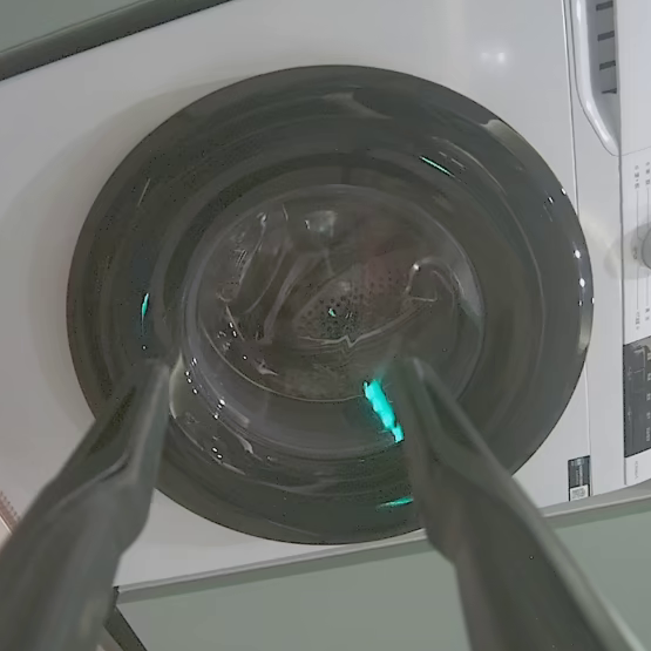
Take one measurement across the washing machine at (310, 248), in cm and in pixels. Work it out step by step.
Real span ≈ 54.8 cm
Endpoints: (234, 0), (399, 539)
Span in the image = √((399 − 234)² + (539 − 0)²) = 564 px
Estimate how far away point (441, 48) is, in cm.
45.3
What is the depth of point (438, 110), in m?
0.448
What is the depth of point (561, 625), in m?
0.060
